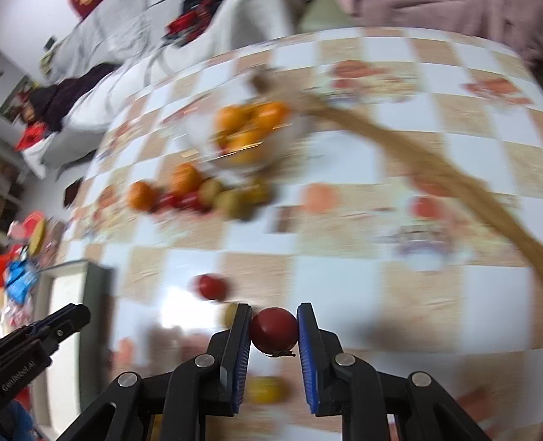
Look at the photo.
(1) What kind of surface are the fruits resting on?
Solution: A table with a checked, patterned cloth
(2) How much distance separates the camera from the spot at pixel (105, 137)? Give it in inches. Round it.
Solution: 18
(3) What depth would a depth sensor at the camera report for the long wooden stick at pixel (487, 213)? Give it in inches. Round it.
Solution: 6
(4) Tell me if the spot at pixel (167, 162) is farther away than the spot at pixel (457, 166).
Solution: Yes
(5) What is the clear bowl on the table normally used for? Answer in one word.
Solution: Holding
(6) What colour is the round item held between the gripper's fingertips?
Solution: Dark red
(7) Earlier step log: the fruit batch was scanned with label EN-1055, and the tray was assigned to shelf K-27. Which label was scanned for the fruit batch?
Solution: The fruit batch was scanned with label EN-1055.
